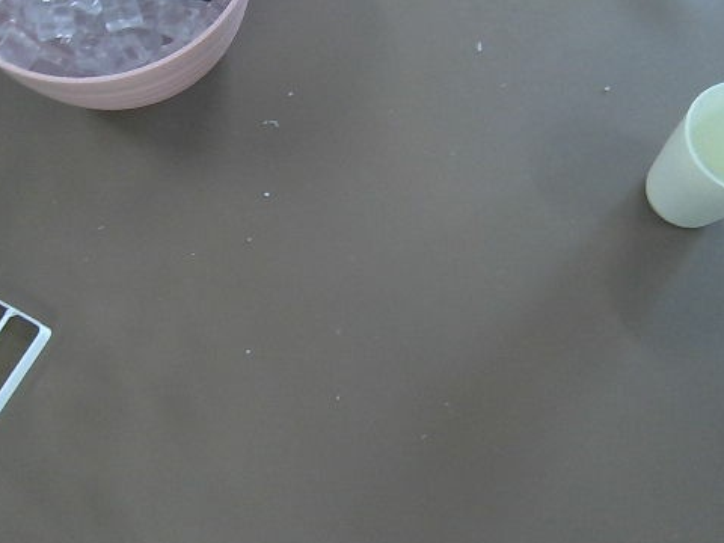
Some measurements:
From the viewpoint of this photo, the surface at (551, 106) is 51.7 centimetres away.
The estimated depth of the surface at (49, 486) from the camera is 43.2 centimetres.
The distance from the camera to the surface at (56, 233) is 47.8 centimetres.
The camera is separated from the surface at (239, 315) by 46.6 centimetres.
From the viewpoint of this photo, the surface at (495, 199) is 49.5 centimetres away.
